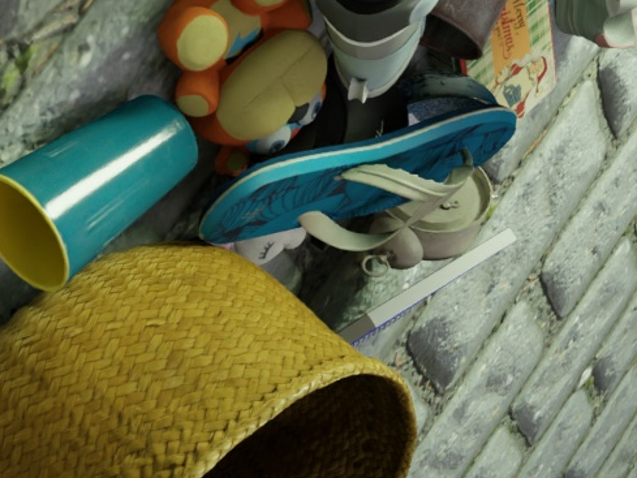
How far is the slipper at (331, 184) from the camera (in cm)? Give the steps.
Edges: (203, 214), (513, 135)
Physical span across the view ≈ 23.0 cm
Span in the image = √((513 − 203)² + (214 − 135)²) = 320 px
Focal length ≈ 1200 px
Depth = focal length × physical span / span in the image = 1200 × 23.0 / 320 = 86.2 cm
